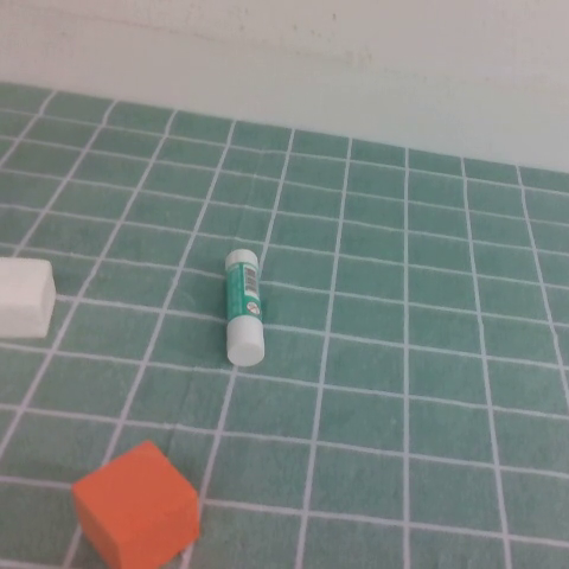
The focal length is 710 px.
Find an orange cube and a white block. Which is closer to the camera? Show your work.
Orange cube: pixel (134, 507), depth ≈ 29.3 cm
White block: pixel (24, 296), depth ≈ 38.6 cm
Comparison: 29.3 < 38.6
Closer to the camera: orange cube
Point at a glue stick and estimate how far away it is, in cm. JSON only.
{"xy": [243, 307], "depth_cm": 41.9}
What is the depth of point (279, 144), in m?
0.609
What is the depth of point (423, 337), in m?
0.457
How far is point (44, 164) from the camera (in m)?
0.532
